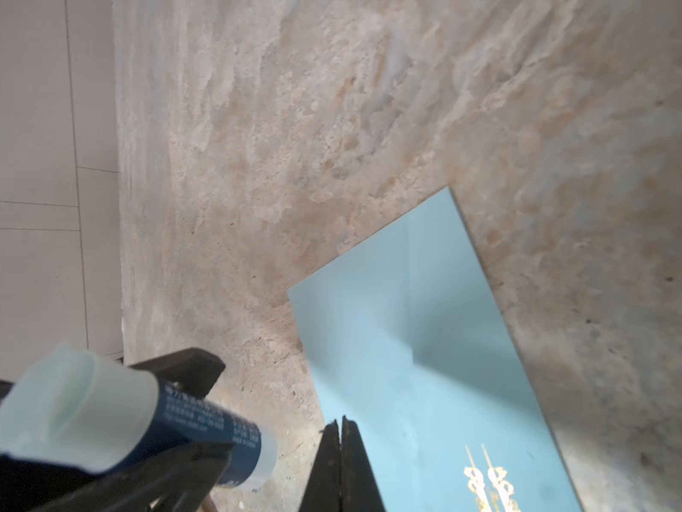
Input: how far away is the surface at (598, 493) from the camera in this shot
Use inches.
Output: about 3.3 inches
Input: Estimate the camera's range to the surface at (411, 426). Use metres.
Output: about 0.124 metres
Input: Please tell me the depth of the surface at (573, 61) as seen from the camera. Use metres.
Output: about 0.087 metres
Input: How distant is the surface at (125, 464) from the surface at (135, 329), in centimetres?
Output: about 46.2 centimetres
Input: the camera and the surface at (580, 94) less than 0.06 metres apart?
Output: no
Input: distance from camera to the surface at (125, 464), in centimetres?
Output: about 7.3 centimetres
